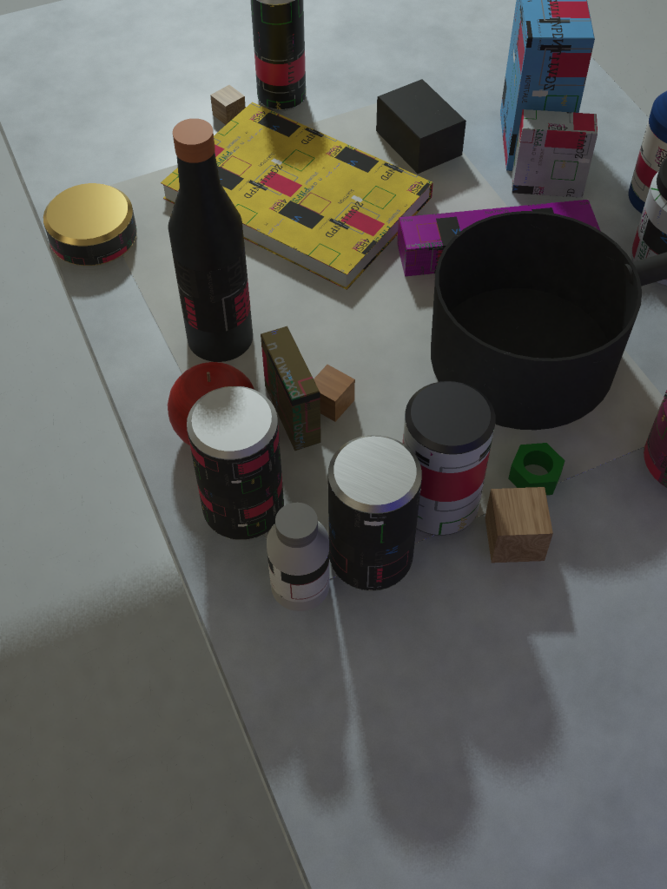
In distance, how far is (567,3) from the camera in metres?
1.034

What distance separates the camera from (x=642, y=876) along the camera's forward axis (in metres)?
0.729

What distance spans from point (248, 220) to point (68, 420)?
2.814 feet

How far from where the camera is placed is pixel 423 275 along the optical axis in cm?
104.6

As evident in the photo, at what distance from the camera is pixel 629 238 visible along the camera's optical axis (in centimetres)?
107.4

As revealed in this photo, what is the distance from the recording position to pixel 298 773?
77.0cm

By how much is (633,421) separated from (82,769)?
36.36 inches

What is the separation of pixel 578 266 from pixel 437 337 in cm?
15.6

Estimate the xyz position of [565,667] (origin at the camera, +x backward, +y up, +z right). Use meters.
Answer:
(-0.815, -0.165, 0.172)

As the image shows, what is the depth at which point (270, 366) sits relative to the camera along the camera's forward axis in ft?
2.998

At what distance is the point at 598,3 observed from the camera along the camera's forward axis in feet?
8.188

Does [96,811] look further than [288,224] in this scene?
Yes

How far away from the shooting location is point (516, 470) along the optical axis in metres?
0.893

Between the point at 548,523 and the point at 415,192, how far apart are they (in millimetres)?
402

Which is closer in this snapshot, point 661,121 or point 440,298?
point 440,298

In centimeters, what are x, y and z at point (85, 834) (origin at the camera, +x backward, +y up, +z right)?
(-143.2, -50.8, -32.3)

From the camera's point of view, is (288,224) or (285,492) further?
(288,224)
